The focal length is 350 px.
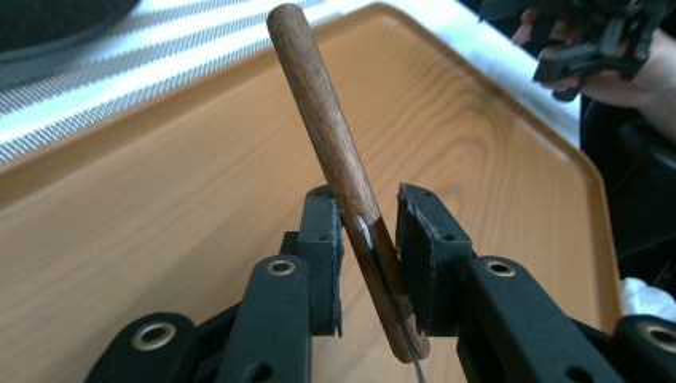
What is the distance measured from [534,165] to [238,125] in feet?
0.830

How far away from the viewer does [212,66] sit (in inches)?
7.69

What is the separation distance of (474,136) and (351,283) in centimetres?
18.3

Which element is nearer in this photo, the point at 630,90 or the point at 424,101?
the point at 424,101

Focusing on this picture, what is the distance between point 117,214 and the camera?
12.4cm

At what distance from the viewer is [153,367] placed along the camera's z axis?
4.9 cm

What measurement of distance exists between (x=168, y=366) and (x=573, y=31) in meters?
0.389

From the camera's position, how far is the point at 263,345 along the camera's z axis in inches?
1.99

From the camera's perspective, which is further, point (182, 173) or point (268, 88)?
point (268, 88)

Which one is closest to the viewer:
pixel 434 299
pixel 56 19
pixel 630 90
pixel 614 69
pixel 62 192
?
pixel 434 299

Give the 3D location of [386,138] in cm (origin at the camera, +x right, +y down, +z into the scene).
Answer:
(3.1, -3.5, 22.3)

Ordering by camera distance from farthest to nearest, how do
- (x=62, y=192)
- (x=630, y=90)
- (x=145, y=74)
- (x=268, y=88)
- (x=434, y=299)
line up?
1. (x=630, y=90)
2. (x=268, y=88)
3. (x=145, y=74)
4. (x=62, y=192)
5. (x=434, y=299)

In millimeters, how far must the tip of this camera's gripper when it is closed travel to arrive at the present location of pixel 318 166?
75

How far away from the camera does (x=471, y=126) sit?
0.283 meters

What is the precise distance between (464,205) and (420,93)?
0.347 feet

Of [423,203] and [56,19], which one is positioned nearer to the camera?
[423,203]

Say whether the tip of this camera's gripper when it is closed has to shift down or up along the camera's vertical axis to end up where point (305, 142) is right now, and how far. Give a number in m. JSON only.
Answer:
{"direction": "up", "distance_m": 0.034}

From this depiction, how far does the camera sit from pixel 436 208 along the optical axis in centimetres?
8.9

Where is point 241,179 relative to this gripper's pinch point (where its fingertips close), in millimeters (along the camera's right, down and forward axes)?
(-53, -13, 43)

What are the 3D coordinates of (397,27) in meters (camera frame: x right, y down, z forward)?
(0.058, -0.158, 0.334)

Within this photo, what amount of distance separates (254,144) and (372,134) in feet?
0.261

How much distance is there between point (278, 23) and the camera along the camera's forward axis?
0.293 feet

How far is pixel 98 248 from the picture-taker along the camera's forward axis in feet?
0.380

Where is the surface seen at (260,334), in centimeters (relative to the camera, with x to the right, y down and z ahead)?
(-1.2, 2.2, 5.3)

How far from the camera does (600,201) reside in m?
0.294

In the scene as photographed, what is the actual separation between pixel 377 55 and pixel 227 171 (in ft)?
0.597

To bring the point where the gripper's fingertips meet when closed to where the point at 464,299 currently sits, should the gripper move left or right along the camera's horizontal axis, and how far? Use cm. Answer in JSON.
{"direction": "right", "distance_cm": 1.8}
